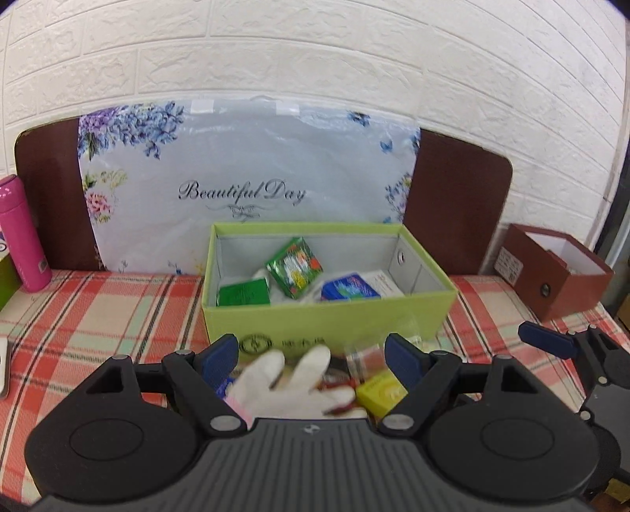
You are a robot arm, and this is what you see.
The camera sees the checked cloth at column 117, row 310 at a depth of 33.3 cm.
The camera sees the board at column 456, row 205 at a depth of 43.2 cm.
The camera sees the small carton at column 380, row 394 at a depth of 26.6 cm.
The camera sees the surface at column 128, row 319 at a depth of 32.5 cm.
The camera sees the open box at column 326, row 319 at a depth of 28.2 cm.
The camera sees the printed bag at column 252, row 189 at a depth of 37.4 cm.
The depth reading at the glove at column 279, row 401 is 23.0 cm.
